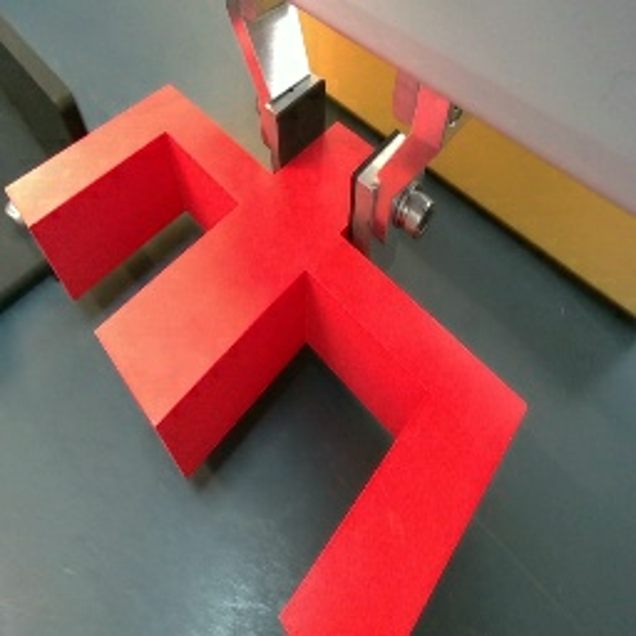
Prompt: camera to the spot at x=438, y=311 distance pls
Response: Approx. 16.3 cm

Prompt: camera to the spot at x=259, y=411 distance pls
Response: Approx. 14.2 cm

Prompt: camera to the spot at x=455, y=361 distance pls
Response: Approx. 11.2 cm

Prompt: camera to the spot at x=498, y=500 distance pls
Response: Approx. 12.9 cm

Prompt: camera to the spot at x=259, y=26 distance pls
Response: Approx. 13.1 cm

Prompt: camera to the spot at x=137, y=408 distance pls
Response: Approx. 14.2 cm

